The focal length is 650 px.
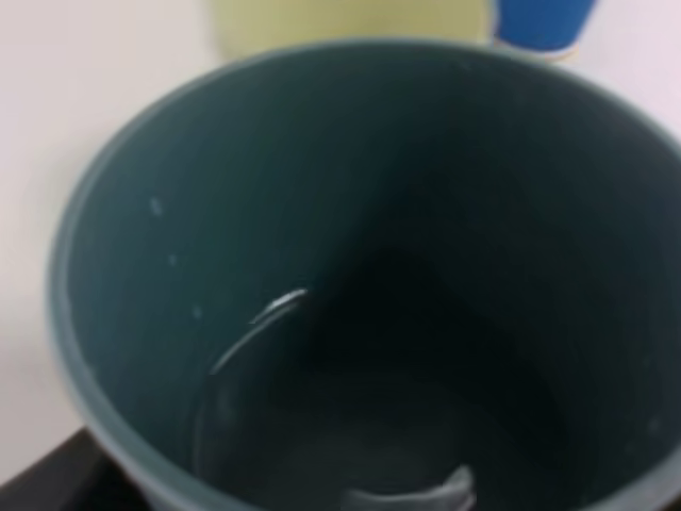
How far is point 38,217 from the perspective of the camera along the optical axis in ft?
0.84

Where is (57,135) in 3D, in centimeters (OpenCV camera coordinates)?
(-12.7, -5.3, 29.6)

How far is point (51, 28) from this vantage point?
0.37m

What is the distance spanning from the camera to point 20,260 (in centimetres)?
23.9

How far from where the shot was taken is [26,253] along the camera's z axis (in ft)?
0.79

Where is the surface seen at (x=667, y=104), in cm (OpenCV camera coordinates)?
(18.8, -8.4, 37.4)

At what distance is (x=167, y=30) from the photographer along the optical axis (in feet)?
1.24

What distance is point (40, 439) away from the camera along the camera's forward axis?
18.9 cm

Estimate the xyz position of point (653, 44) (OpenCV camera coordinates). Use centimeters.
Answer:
(21.0, -13.9, 43.6)

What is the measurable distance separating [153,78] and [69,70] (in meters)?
0.04

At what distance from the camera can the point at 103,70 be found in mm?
340

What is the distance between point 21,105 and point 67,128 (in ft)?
0.10

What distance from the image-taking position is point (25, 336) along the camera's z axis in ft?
0.70

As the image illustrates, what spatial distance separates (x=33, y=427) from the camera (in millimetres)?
191

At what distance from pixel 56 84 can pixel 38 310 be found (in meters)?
0.15
